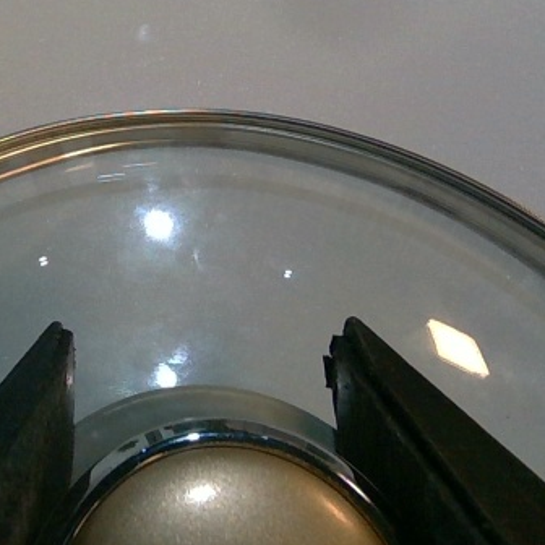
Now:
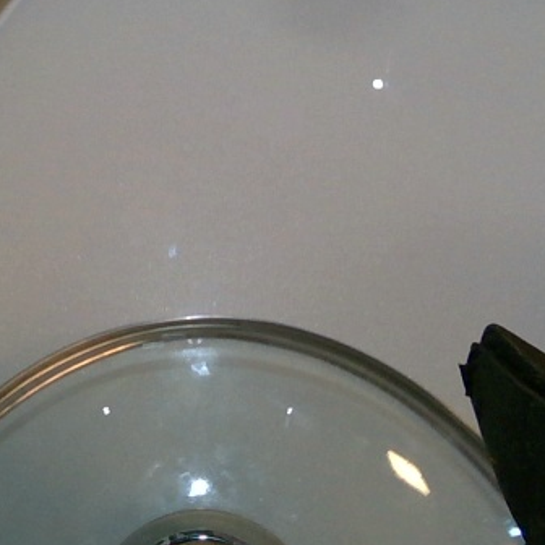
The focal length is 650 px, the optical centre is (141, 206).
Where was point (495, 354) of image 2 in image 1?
on the gripper
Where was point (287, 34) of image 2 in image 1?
out of view
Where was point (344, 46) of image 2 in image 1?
out of view
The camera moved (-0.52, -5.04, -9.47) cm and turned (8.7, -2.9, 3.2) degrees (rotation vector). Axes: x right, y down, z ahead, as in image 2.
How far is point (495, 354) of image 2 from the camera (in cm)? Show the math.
Match in image 1: it moves with the camera, so can't triangulate
Depth by eye ≈ 9.3 cm
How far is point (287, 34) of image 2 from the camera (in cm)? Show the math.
Match in image 1: out of view, so can't triangulate
Depth by eye ≈ 45.6 cm
